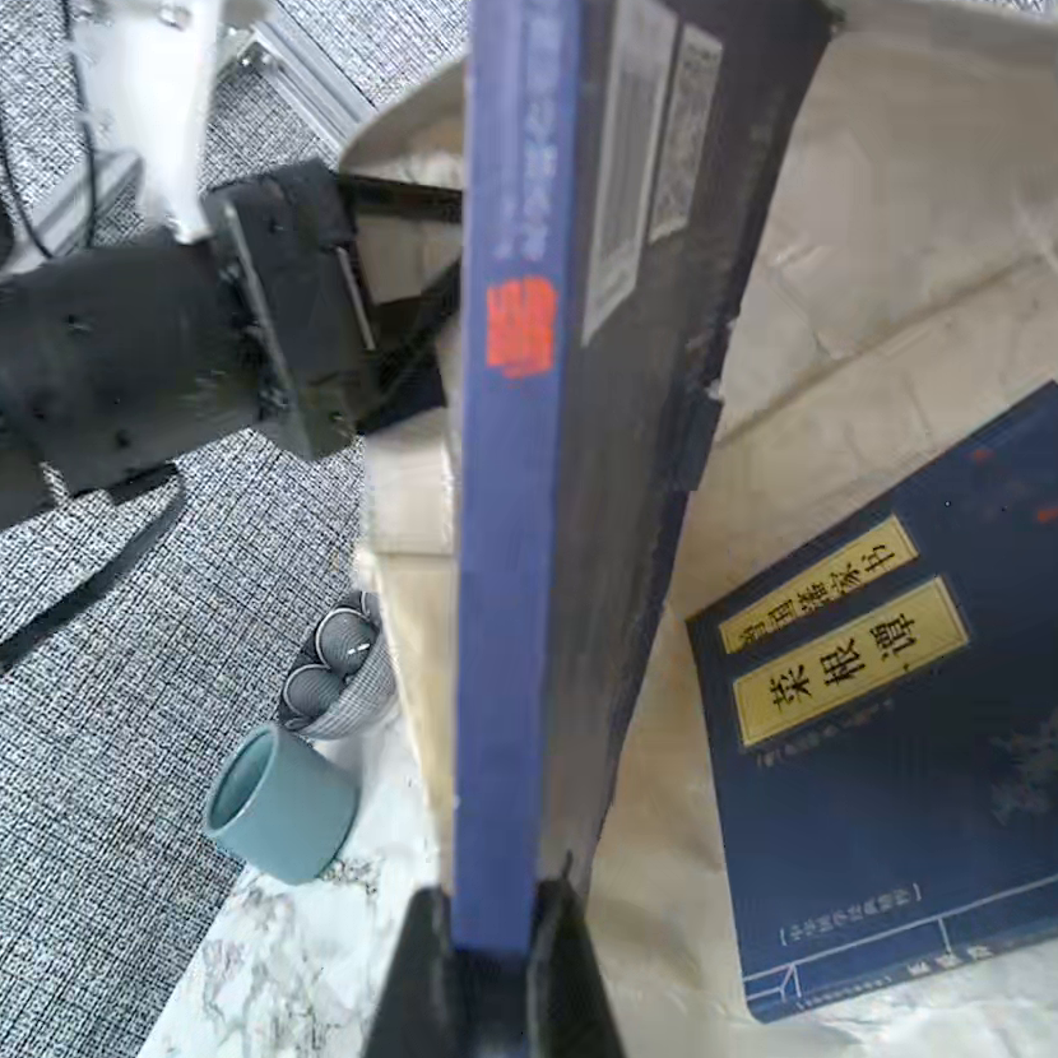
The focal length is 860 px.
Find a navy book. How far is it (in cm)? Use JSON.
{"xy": [1002, 759], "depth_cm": 25.9}
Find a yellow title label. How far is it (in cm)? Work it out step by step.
Position in the image: (909, 631)
Edge pixels: (738, 716), (956, 609)
Apparent size = sqrt((956 - 738)**2 + (716 - 609)**2) = 243 px
Actual size ~ 8.9 cm
Distance from the camera = focal length * actual size / apparent size = 860 * 8.9 / 243 = 31.5 cm
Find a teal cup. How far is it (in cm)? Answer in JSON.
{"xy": [281, 796], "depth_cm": 54.3}
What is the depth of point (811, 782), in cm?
30.2
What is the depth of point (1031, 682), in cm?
26.5
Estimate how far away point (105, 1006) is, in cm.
64.6
